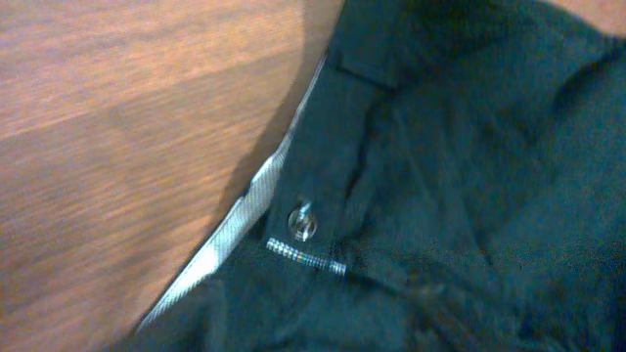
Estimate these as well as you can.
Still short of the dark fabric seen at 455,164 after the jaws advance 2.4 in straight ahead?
Yes.
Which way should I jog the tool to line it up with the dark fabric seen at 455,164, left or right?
Right.
